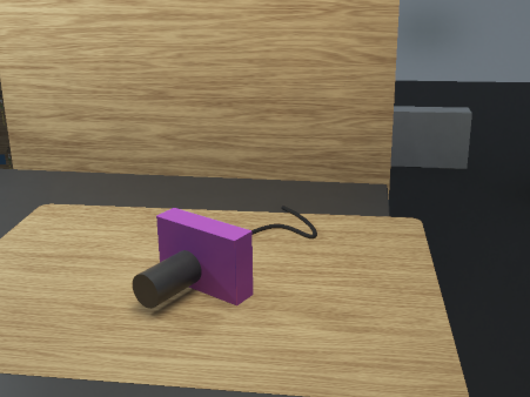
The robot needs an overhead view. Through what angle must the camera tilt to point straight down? 68 deg
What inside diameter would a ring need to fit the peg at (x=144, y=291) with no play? 0.039 m
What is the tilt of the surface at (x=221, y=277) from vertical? 0 deg
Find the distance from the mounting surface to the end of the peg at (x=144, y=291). 0.067 m
